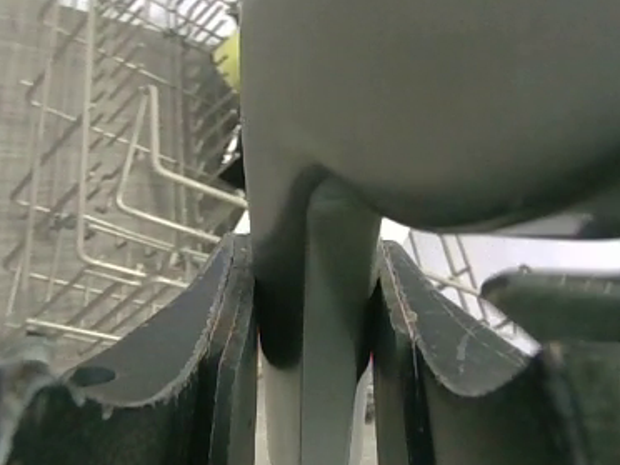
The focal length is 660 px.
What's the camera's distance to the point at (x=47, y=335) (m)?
0.476 m

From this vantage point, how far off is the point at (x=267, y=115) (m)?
0.101 m

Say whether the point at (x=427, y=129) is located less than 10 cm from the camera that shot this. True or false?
True

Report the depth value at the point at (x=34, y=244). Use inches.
21.5 in

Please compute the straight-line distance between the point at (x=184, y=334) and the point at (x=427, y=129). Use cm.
4.3 cm

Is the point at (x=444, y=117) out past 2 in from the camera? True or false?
True

